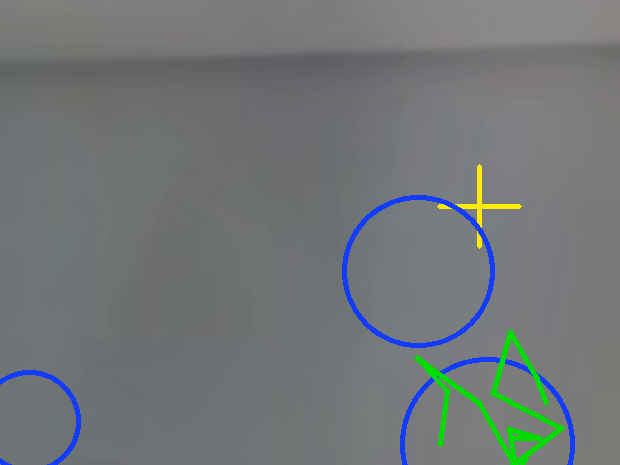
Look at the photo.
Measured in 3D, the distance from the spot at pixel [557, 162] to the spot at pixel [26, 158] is 0.31 meters.
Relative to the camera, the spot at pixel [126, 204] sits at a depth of 0.60 meters.
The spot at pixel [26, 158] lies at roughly 0.62 meters from the camera.
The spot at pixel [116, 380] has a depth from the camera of 0.58 meters.
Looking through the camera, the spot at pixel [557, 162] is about 0.53 meters away.
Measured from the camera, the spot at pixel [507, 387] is 0.52 meters away.
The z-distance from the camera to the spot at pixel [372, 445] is 0.53 meters.
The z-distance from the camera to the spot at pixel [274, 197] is 0.57 meters.
